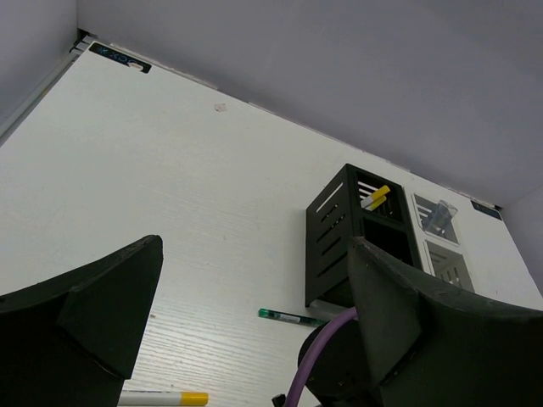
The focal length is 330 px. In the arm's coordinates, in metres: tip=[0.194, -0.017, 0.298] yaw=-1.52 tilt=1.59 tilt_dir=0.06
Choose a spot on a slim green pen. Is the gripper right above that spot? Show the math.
Slim green pen: pixel (265, 313)
Going straight down, the gripper lands at: (142, 381)
Offset right in the picture ≈ 0.138 m
Offset up in the picture ≈ 0.097 m
Picture right, in the arm's axes = (cos(yaw), sin(yaw)) = (cos(-1.52), sin(-1.52)) = (0.051, -0.999)
Picture up, in the arm's axes = (-sin(yaw), cos(yaw)) = (0.999, 0.051)
Move = offset right × picture right + offset up × picture up = 0.138 × (0.051, -0.999) + 0.097 × (0.999, 0.051) = (0.104, -0.133) m
New position = tip + move = (0.194, -0.017) + (0.104, -0.133) = (0.298, -0.150) m
Length of the move = √(0.104² + (-0.133)²) = 0.169 m
Lined up (within 0.02 m)? 0.169 ≥ 0.02, so no
